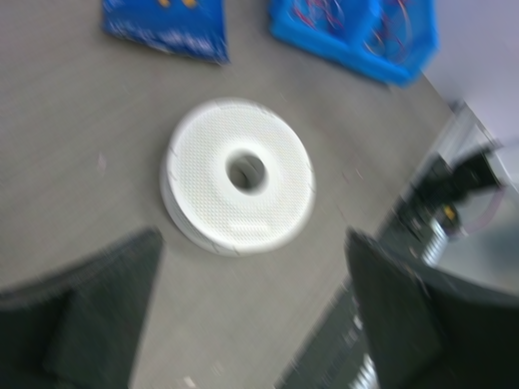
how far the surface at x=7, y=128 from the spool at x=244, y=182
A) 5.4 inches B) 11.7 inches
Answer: B) 11.7 inches
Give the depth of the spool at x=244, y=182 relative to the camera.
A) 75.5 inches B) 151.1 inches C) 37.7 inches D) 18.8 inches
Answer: D) 18.8 inches
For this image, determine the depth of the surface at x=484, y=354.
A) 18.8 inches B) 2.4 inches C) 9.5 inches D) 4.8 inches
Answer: B) 2.4 inches
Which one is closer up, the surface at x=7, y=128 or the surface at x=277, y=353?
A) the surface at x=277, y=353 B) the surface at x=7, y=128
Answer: B) the surface at x=7, y=128
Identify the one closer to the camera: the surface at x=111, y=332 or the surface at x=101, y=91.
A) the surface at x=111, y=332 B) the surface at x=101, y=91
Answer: A) the surface at x=111, y=332
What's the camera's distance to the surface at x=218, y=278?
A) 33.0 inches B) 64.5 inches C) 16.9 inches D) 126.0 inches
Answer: C) 16.9 inches
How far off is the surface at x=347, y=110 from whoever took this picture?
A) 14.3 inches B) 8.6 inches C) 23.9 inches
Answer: C) 23.9 inches
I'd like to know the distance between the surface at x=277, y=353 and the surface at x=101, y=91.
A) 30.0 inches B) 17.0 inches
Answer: B) 17.0 inches
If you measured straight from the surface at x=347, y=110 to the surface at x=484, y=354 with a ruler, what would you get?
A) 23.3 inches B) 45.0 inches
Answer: A) 23.3 inches
